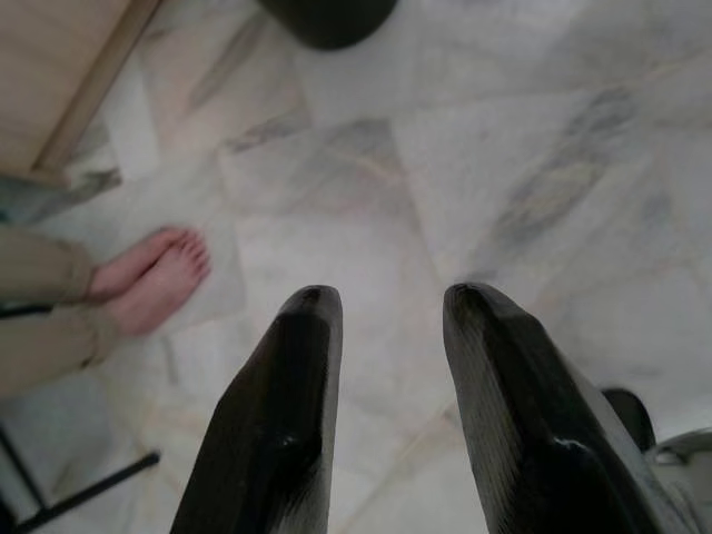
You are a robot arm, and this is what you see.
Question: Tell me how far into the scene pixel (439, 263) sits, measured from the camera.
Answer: 27.0 inches

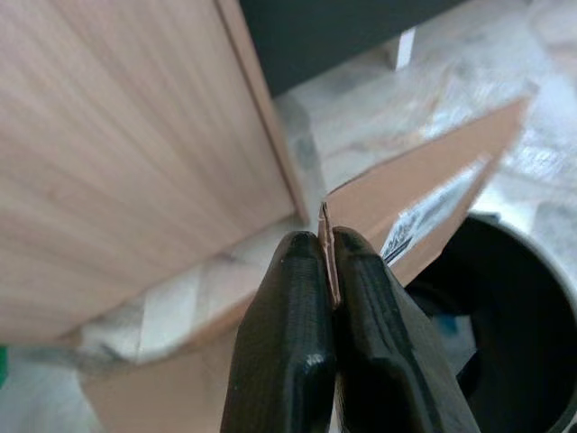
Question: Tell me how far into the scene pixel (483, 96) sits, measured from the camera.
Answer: 32.9 inches

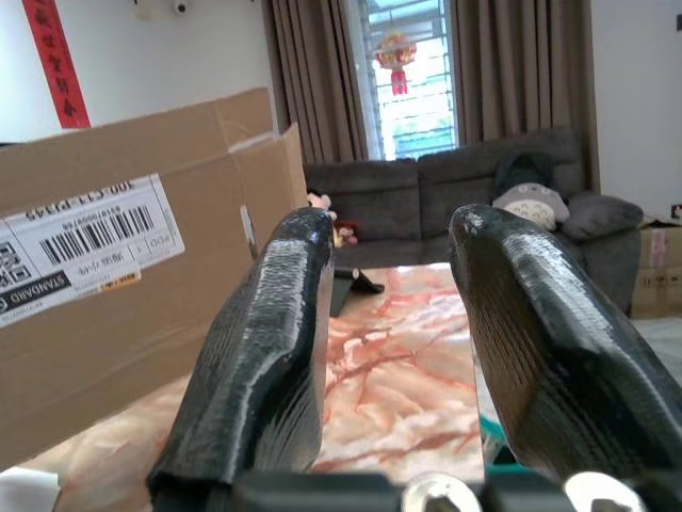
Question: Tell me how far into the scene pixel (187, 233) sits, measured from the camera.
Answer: 9.8 inches

